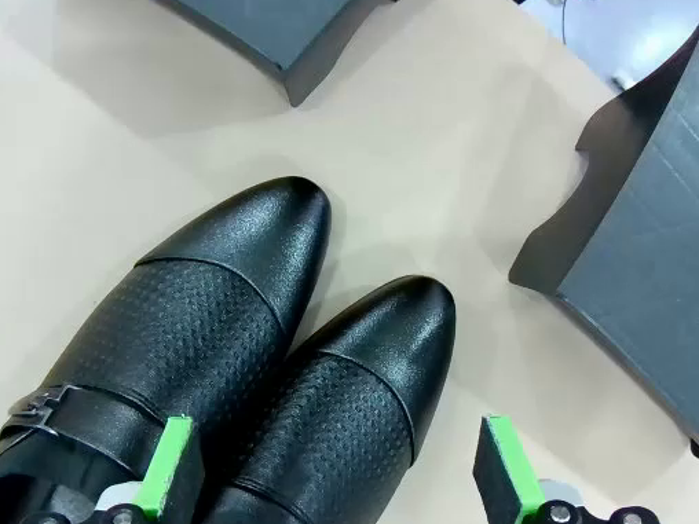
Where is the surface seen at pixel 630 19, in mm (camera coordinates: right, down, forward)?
(922, -798, 1313)

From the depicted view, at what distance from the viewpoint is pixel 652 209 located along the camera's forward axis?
230 mm

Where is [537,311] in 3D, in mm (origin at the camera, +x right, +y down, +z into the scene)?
(114, 29, 287)

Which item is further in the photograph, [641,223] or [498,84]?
[498,84]

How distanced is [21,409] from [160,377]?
0.198ft

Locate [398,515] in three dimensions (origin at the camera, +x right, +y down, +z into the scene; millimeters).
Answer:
(28, 138, 248)

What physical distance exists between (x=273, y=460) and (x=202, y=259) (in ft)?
0.301

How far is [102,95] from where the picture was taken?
25.9 cm

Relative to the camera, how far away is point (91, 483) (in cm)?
14.1

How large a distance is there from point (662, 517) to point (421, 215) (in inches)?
11.24

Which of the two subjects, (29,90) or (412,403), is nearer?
(412,403)

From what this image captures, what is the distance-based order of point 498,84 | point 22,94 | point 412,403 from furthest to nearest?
point 498,84
point 22,94
point 412,403

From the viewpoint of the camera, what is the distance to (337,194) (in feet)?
0.904

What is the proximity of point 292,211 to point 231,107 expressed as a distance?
0.291 ft

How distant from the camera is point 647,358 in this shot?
231mm

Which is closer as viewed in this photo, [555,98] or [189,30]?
[189,30]

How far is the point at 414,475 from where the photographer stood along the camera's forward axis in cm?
25.4

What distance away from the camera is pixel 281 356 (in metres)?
0.215

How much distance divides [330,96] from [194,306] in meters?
0.156

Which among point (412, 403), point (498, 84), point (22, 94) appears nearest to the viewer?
point (412, 403)

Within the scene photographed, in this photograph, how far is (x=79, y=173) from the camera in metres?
0.248

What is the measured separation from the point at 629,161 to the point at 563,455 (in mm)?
179

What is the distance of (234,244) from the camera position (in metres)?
0.217
